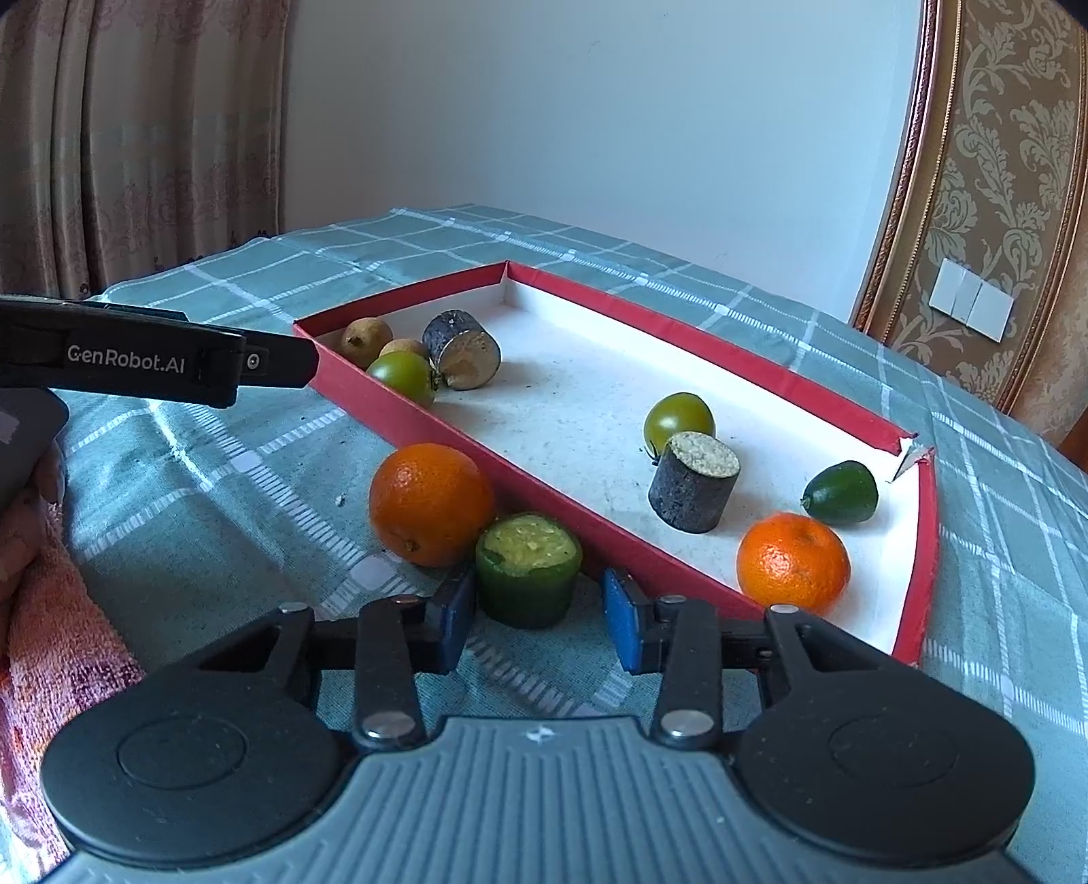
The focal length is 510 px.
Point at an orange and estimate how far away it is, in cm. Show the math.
Pixel: (432, 502)
Edge pixels: (377, 469), (478, 535)
Size in the image = sqrt((478 - 377)**2 + (535 - 469)**2) = 121 px
Physical size ~ 4.0 cm
Depth = focal length * physical size / size in the image = 510 * 4.0 / 121 = 16.9 cm
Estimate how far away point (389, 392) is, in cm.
20.3
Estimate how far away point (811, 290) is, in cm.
74.4
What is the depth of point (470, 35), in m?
0.700
